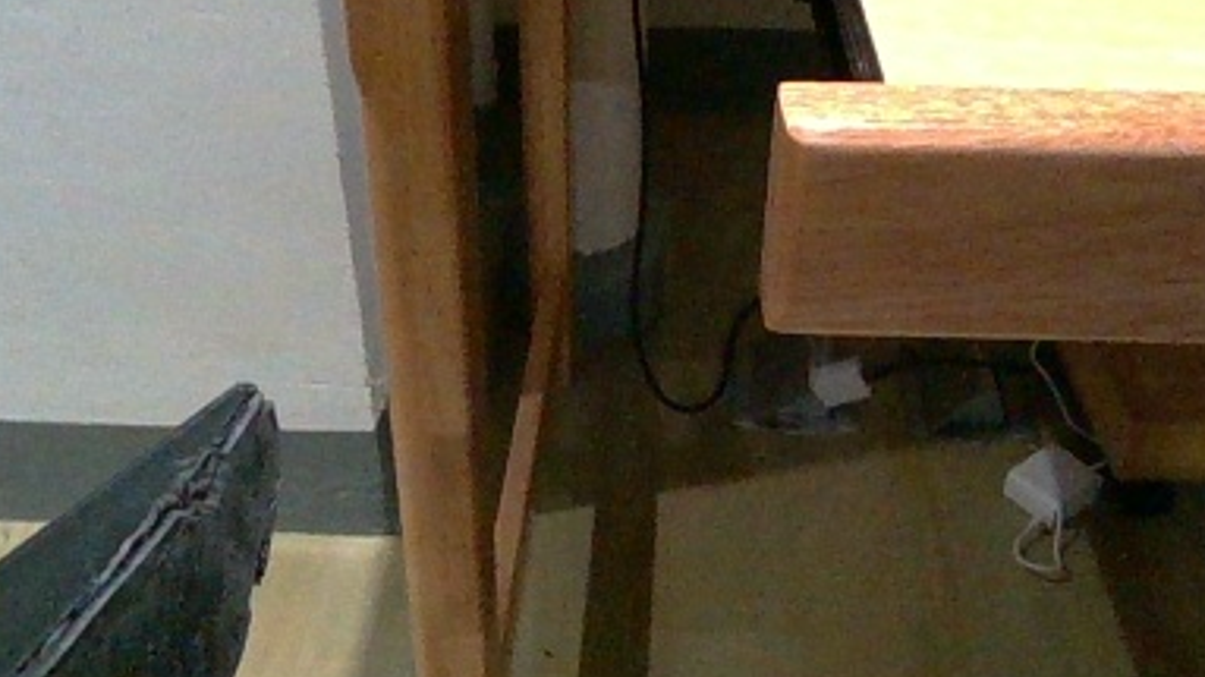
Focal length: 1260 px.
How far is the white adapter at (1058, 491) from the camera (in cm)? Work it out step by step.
Real size ≈ 5.9 cm
Endpoints: (1027, 459), (1080, 513)
Apparent size = √((1080 - 1027)² + (513 - 459)²) = 76 px
Distance from the camera = focal length × real size / apparent size = 1260 × 5.9 / 76 = 97.8 cm
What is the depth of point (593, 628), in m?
0.926
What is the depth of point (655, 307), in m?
1.248
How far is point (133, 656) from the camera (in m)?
0.078
